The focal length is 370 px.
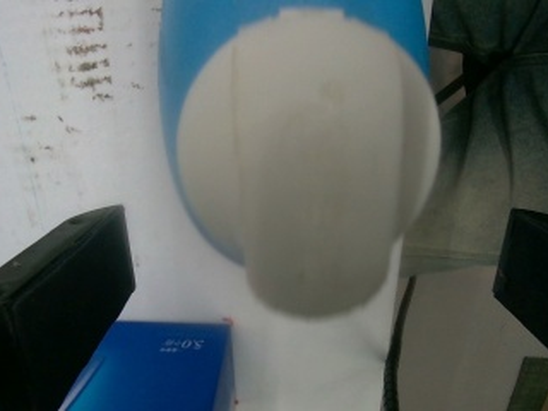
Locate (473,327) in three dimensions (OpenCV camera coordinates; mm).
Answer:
(585, 359, 1080)

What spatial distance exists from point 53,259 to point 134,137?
0.748 ft

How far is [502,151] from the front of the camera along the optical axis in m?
0.394

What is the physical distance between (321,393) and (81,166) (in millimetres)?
295

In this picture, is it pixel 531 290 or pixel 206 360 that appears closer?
pixel 531 290

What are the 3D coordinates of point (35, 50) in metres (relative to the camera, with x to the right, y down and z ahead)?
(-0.168, -0.109, 0.261)

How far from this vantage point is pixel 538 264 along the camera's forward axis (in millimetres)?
80

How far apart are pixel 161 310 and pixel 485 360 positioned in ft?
3.762

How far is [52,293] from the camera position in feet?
0.217

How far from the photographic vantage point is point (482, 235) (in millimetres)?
404

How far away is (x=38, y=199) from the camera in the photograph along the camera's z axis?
29.8 cm

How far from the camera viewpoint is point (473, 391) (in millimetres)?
1158

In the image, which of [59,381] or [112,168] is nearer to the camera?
[59,381]

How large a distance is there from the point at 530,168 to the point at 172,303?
1.250 ft

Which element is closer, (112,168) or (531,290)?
(531,290)

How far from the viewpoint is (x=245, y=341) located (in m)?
0.339

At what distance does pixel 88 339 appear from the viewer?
77mm

